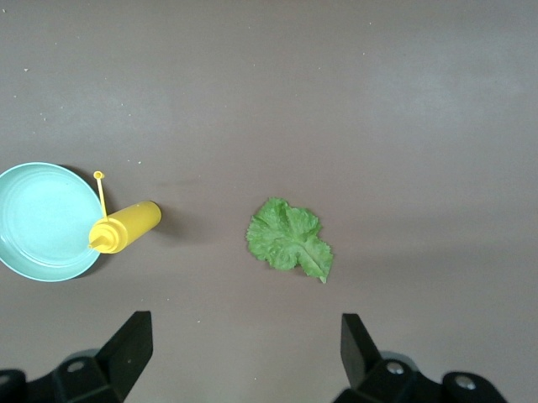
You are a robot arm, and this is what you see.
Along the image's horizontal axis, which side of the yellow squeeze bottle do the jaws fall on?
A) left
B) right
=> B)
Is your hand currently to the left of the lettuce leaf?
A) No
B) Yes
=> B)
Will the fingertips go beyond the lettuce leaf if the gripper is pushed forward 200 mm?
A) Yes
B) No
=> B)
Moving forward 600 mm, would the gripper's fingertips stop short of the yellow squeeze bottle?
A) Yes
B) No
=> B)
